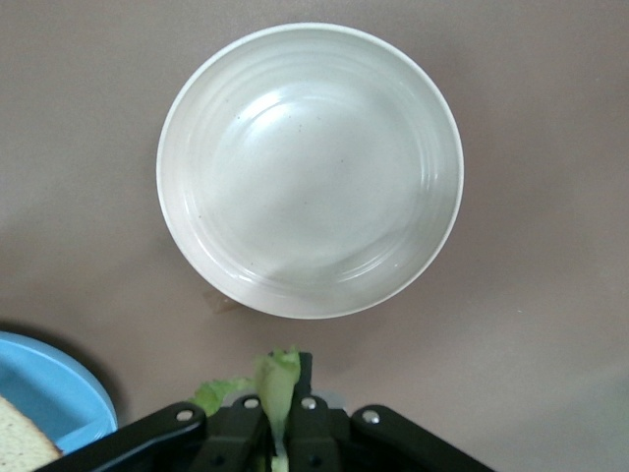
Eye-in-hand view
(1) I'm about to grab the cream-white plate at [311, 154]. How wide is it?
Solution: 197 mm
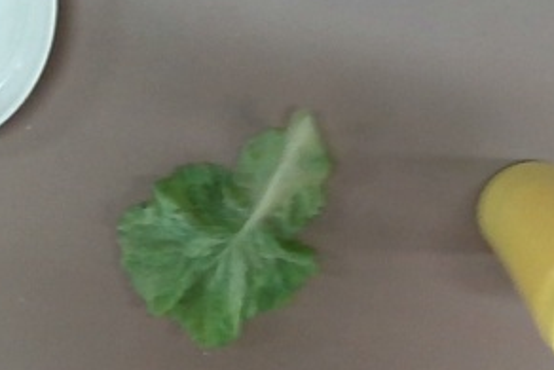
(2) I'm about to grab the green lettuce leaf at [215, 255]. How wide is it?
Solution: 140 mm
